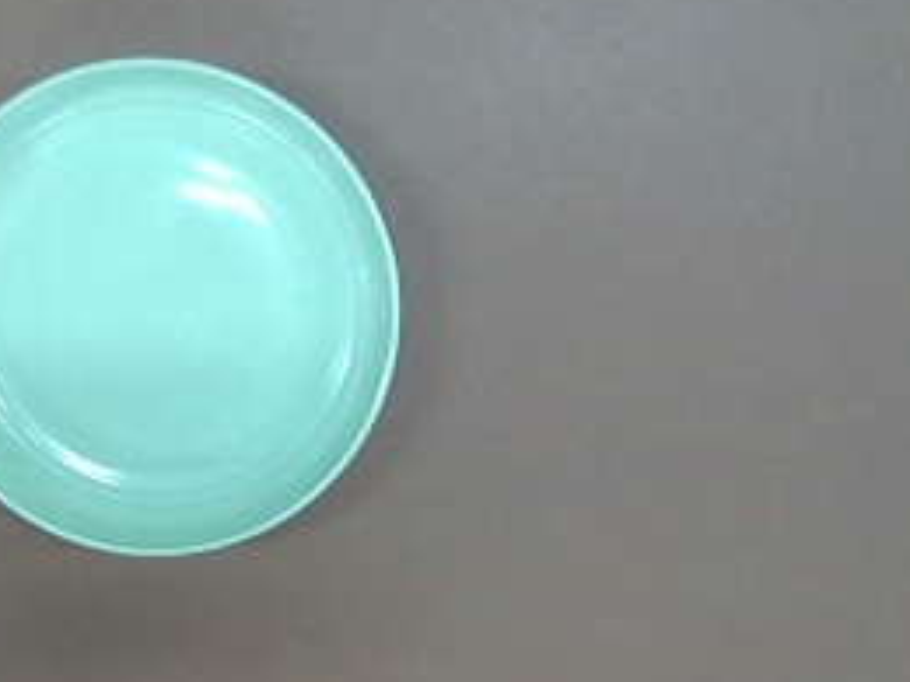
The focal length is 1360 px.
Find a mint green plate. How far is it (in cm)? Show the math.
Location: (152, 267)
Edges: (152, 61), (152, 554)
Size in the image = 554 - 61 = 493 px
True size ≈ 19.8 cm
Depth = focal length * true size / size in the image = 1360 * 19.8 / 493 = 54.6 cm
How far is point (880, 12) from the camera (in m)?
0.532
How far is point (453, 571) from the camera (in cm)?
58.5
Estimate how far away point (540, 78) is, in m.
0.540
